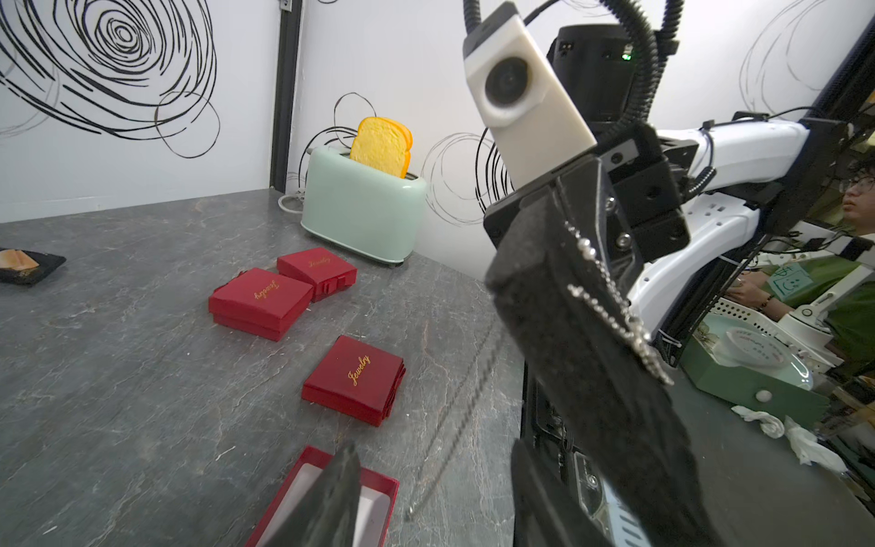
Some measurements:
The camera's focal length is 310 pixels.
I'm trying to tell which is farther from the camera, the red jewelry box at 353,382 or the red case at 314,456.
red jewelry box
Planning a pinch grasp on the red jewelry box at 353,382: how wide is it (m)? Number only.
0.089
